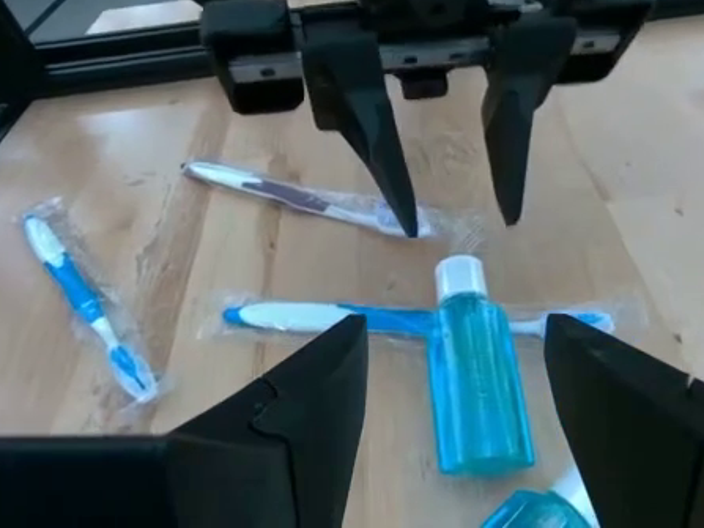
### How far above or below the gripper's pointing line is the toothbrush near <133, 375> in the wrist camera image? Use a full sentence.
In the wrist camera image, the vertical offset of the toothbrush near <133, 375> from the gripper's pointing line is 7.6 centimetres down.

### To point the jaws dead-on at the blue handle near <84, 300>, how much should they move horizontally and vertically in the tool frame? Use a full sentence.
The alignment correction needed for the blue handle near <84, 300> in the gripper's own frame is 17.9 centimetres to the left and 6.3 centimetres down.

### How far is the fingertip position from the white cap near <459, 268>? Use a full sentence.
The gap between the jaw tips and the white cap near <459, 268> is about 12.1 centimetres.

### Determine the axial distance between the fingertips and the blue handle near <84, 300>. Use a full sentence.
The blue handle near <84, 300> lies ahead of the gripper tips, along the gripper axis, by 14.0 centimetres.

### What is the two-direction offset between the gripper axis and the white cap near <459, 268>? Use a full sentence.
In gripper coordinates, pointing the fingers straight at the white cap near <459, 268> calls for a shift of 1.3 centimetres to the right and 3.4 centimetres down.

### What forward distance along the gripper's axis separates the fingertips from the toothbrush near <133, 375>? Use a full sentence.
The remaining forward travel before the fingers are even with the toothbrush near <133, 375> is 9.2 centimetres.

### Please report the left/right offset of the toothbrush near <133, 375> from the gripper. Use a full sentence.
Centering the tool tip on the toothbrush near <133, 375> calls for a sideways translation of 13.1 centimetres to the left.

